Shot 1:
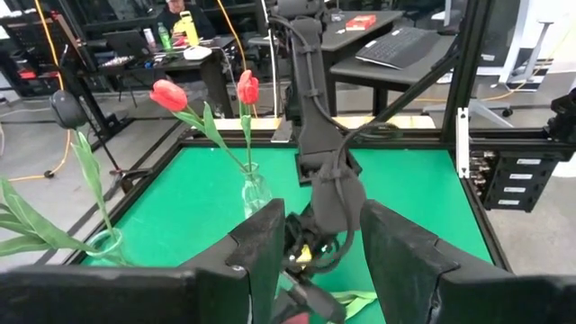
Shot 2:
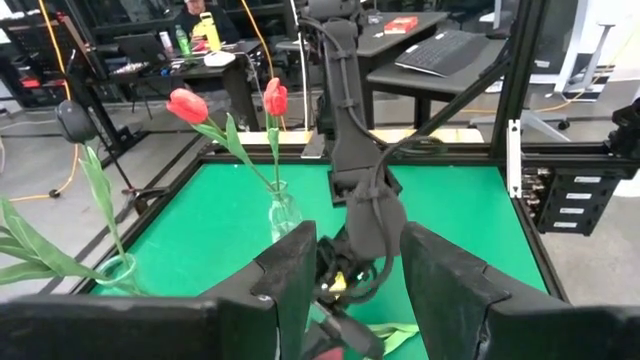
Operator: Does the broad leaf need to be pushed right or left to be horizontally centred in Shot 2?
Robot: right
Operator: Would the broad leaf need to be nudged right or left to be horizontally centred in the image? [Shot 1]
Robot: right
